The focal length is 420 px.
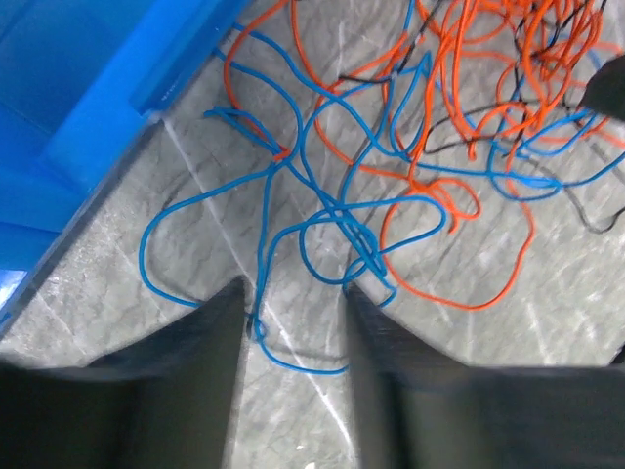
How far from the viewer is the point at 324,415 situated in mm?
213

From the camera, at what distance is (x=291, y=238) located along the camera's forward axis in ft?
0.62

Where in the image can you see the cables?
(354, 230)

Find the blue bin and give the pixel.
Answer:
(7, 127)

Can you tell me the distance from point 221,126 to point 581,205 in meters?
0.20

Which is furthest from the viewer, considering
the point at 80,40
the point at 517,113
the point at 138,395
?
the point at 517,113

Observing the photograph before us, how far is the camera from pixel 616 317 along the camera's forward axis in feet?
0.86

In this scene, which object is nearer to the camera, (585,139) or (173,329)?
(173,329)

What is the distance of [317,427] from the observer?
0.698 ft

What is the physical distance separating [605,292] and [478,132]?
14.0 cm

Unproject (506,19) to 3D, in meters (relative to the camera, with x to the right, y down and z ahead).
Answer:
(0.092, -0.103, 0.200)

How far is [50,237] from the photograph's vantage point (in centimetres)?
11.0

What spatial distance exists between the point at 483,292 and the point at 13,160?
0.21 metres

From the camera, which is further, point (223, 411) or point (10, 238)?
point (223, 411)

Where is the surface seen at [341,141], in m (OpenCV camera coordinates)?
(0.013, -0.041, 0.187)

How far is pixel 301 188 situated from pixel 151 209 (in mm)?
63

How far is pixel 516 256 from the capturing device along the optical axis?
0.23 m

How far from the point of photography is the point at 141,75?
10.9 cm

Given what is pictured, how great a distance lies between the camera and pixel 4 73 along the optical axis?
14.4 cm
